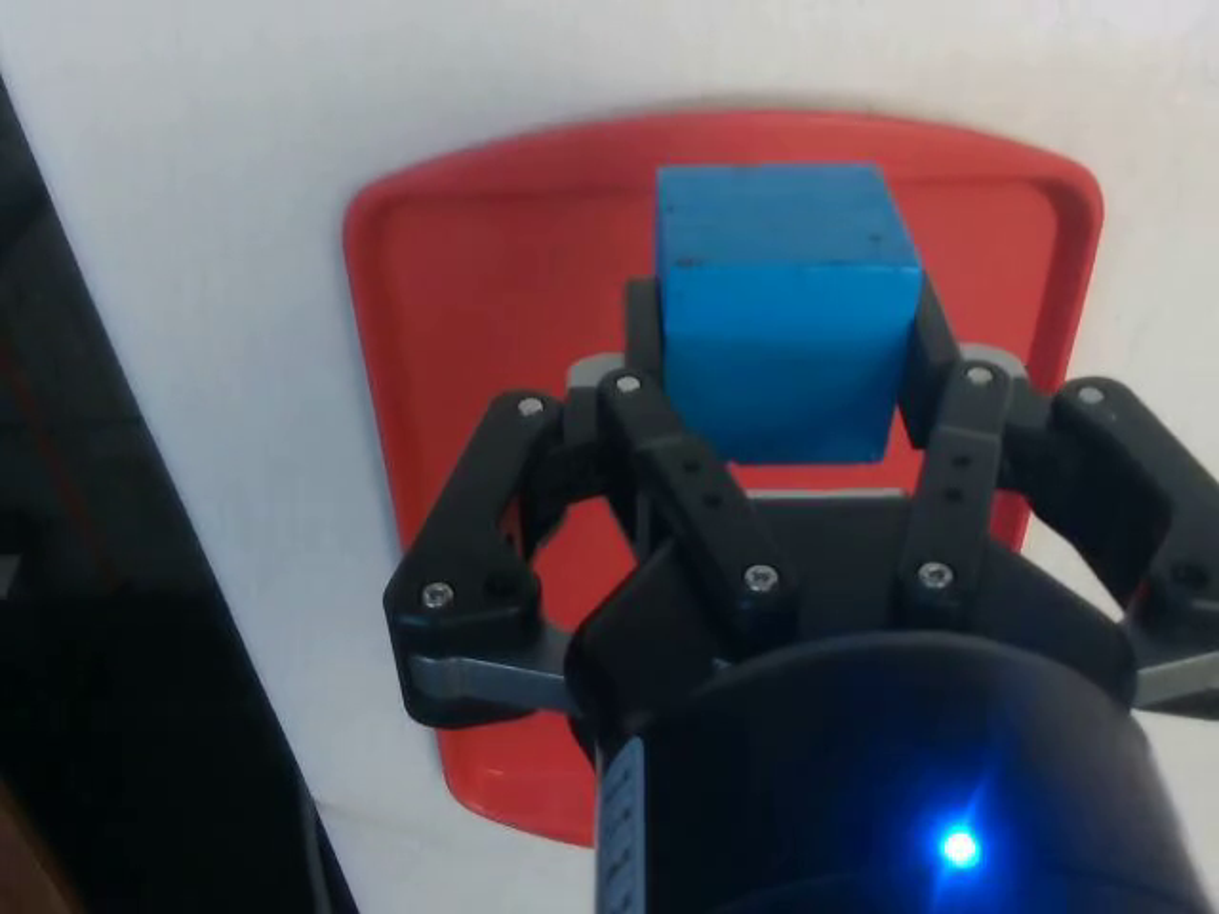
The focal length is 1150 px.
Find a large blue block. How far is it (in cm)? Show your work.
Pixel: (781, 303)
Opposite edges: (661, 315), (915, 315)
Size in the image = 915 − 661 = 254 px
Actual size ≈ 4.3 cm
Distance = focal length × actual size ÷ size in the image = 1150 × 4.3 ÷ 254 = 19.5 cm
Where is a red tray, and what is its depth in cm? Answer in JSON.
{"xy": [410, 381], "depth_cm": 44.8}
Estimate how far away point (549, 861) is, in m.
0.656
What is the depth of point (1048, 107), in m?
0.386
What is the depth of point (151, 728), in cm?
156.3
